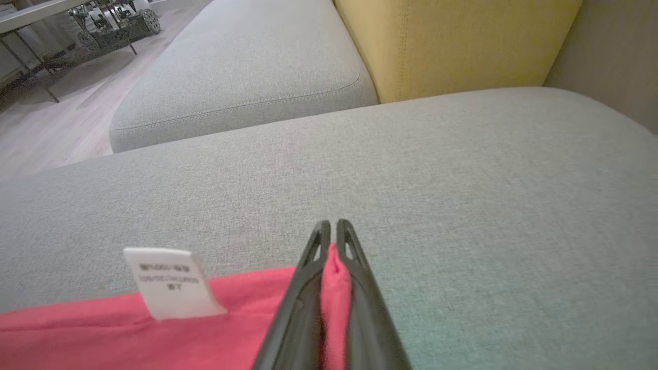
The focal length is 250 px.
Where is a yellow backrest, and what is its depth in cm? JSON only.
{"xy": [442, 47], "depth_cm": 39.6}
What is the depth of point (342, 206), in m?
0.215
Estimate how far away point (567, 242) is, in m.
0.178
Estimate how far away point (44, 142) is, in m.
1.224
